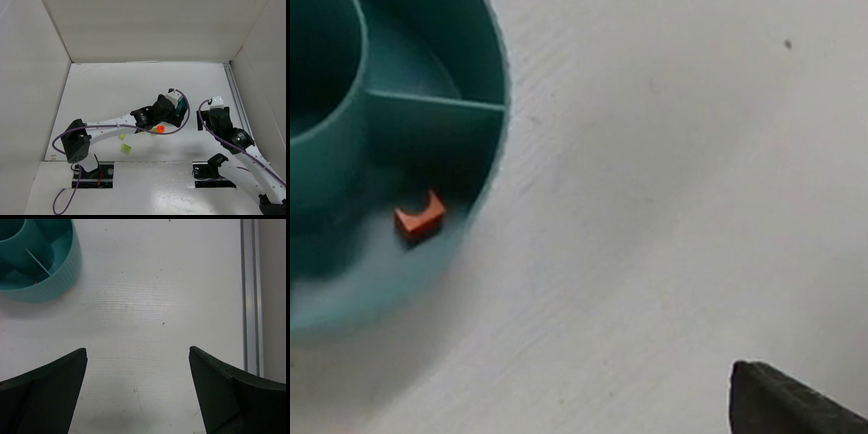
Who's farther from the camera here, point x=512, y=229 or the small orange-brown brick seen at x=419, y=217? Use a full sentence. Answer: Between point x=512, y=229 and the small orange-brown brick seen at x=419, y=217, the object deeper in the scene is point x=512, y=229.
Point x=855, y=122: less than 70 cm from camera? True or false? Answer: true
Along the viewing direction, how far away is point x=426, y=225? (Unit: cm) Use a full sentence. Answer: From where the picture was taken, point x=426, y=225 is about 28.4 cm away.
Checking: how far is the small orange-brown brick seen at x=419, y=217 from the teal divided bowl seen at x=468, y=7? (Unit: cm) Use a full sentence. Answer: The direct distance between the small orange-brown brick seen at x=419, y=217 and the teal divided bowl seen at x=468, y=7 works out to 7.4 cm.
Estimate how far from the lens the teal divided bowl seen at x=468, y=7 is. (Unit: cm) Use a full sentence. Answer: In camera coordinates, the teal divided bowl seen at x=468, y=7 has a depth of 26.4 cm.
Which has the larger depth value, point x=494, y=105 or point x=585, y=124? Use a full sentence. Answer: Seen from the camera, of point x=494, y=105 and point x=585, y=124 the further one is point x=585, y=124.
Not the pixel distance, the real one: how far is point x=643, y=315 from point x=426, y=225? (Unit: cm) Tell me briefly. Answer: Straight-line distance, point x=643, y=315 to point x=426, y=225: 10.7 cm.
